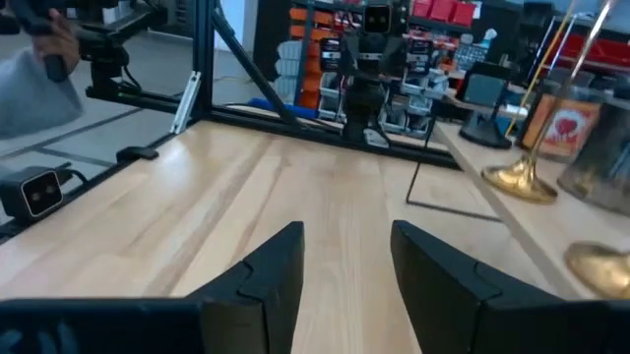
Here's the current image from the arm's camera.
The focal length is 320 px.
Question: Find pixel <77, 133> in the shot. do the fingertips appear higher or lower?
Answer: In the shot, the fingertips appear lower than pixel <77, 133>.

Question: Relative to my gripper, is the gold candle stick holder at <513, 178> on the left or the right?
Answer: right

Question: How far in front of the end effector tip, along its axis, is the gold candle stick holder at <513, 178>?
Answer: Around 180 mm to go.

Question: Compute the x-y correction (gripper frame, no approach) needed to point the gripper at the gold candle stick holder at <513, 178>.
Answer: Go 172 mm right and 47 mm down.

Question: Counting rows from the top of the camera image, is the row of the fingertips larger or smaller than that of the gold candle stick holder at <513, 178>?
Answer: The row number is larger for the fingertips.

